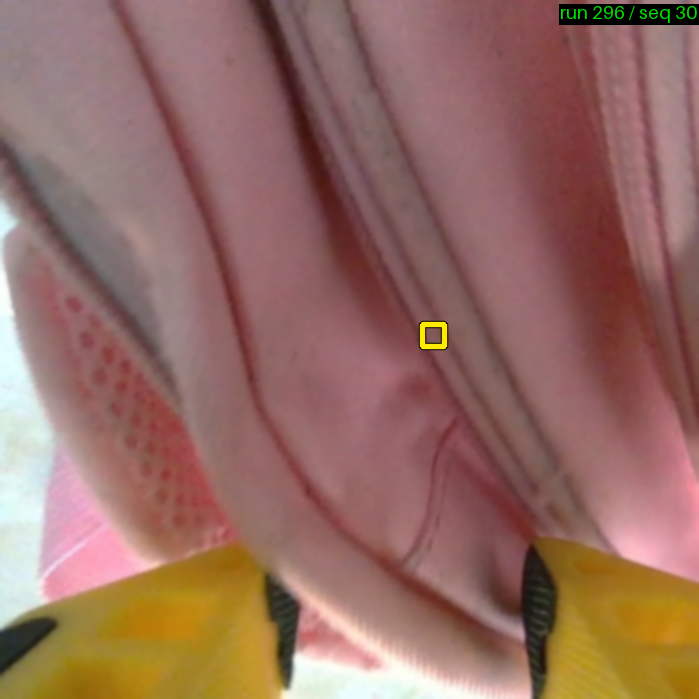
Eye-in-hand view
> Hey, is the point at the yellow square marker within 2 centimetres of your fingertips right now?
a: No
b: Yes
a
